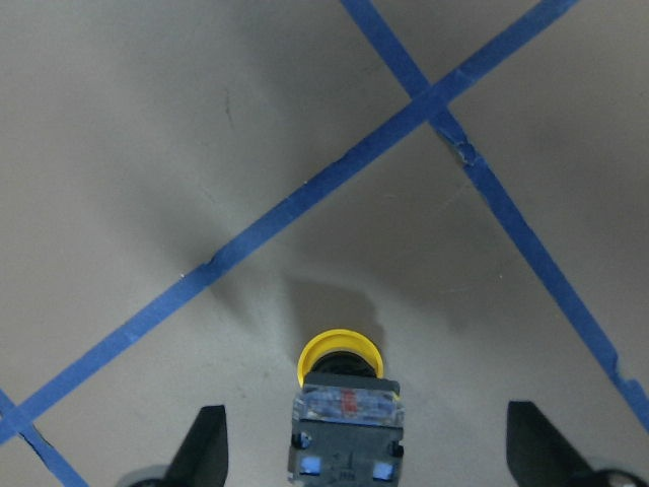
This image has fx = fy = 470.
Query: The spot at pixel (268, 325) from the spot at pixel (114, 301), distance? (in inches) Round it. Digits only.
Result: 3
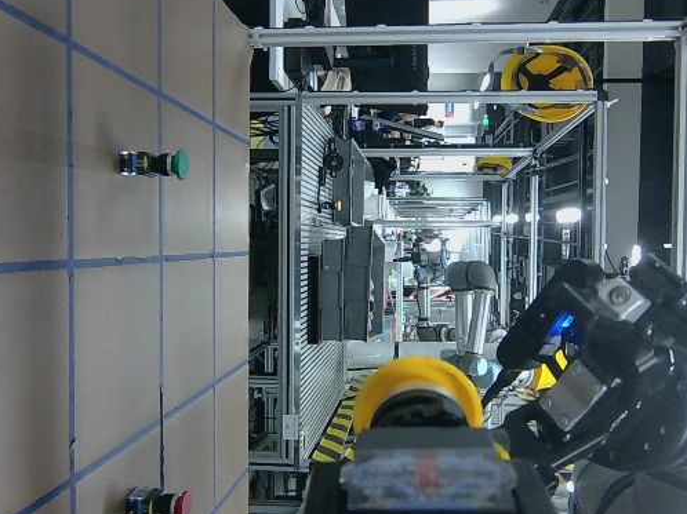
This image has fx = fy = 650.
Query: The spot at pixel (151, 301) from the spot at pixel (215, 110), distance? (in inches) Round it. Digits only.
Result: 17
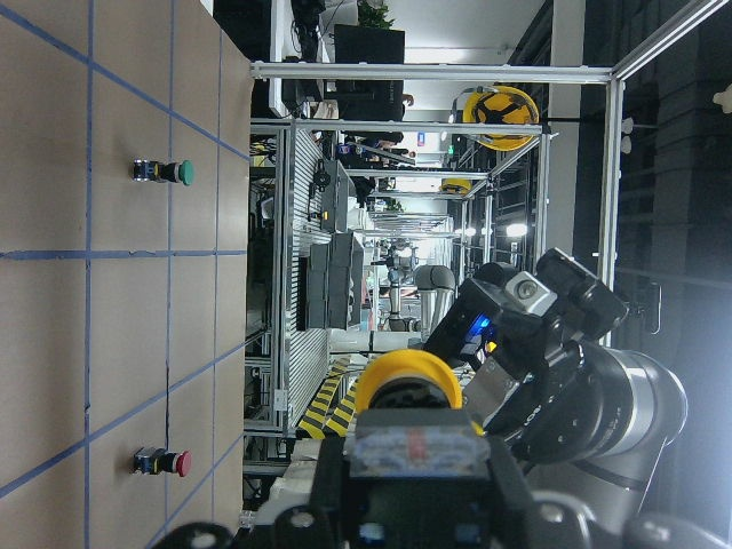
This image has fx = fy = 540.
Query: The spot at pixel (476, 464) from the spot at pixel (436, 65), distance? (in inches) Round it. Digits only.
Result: 56
